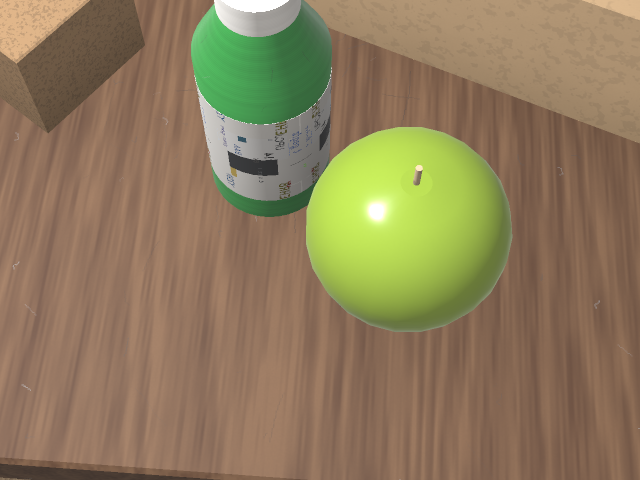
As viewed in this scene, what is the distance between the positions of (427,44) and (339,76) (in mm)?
43

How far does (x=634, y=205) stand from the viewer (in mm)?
435

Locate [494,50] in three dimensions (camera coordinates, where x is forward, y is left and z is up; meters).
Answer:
(0.438, -0.077, 0.084)

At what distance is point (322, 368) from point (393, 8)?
165mm

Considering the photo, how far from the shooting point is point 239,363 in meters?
0.401

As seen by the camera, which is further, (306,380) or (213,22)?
(306,380)

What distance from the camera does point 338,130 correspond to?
451mm

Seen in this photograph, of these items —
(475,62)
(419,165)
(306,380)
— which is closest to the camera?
(419,165)

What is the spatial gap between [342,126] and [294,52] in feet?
0.353

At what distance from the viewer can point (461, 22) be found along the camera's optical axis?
432 millimetres

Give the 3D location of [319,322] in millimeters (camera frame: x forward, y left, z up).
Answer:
(410, 0, -34)

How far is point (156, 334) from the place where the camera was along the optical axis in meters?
0.407

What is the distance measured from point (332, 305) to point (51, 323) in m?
0.117

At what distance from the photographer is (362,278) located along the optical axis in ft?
1.173

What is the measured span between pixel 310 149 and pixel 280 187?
24 millimetres

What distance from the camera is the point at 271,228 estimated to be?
42.9 cm

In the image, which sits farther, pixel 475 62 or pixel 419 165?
pixel 475 62

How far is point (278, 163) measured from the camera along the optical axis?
0.392 m

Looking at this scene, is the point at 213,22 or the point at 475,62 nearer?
the point at 213,22

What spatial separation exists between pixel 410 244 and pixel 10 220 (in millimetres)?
186

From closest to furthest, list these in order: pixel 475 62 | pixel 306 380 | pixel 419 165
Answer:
1. pixel 419 165
2. pixel 306 380
3. pixel 475 62

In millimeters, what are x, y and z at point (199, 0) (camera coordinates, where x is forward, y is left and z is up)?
(484, 59, 117)

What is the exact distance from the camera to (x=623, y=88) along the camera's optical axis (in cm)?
42.3
